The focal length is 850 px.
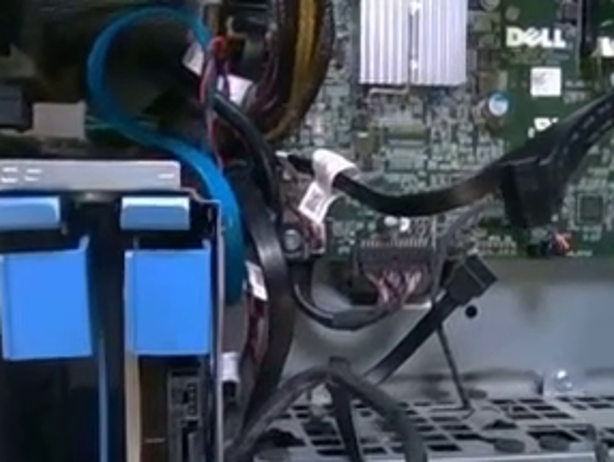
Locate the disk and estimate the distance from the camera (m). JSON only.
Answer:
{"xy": [164, 456], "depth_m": 0.214}

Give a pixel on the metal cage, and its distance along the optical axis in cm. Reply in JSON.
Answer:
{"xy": [567, 448], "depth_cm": 29.1}

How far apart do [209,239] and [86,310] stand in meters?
0.035

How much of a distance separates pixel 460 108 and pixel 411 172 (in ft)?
0.111

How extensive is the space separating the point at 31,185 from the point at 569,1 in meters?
0.252

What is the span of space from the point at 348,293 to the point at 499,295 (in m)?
0.071

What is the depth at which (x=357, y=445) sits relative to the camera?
0.273 metres

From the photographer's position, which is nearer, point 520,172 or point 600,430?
point 600,430

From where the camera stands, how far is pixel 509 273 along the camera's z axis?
0.379 metres

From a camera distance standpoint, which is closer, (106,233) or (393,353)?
(106,233)

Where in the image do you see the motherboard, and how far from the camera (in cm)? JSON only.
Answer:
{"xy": [546, 37], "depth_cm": 36.3}

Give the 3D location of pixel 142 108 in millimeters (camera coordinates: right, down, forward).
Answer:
(-54, -40, 283)

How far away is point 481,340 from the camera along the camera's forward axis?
1.240ft

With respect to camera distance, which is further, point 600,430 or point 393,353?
point 393,353

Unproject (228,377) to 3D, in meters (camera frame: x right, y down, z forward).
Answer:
(-0.024, 0.046, 0.261)

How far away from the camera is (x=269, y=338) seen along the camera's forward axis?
250mm

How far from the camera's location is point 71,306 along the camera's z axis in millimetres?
205

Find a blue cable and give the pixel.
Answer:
(95,78)

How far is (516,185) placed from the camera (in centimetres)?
36.0

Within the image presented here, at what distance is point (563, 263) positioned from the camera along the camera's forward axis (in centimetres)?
38.1

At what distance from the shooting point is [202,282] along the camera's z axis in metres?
0.210
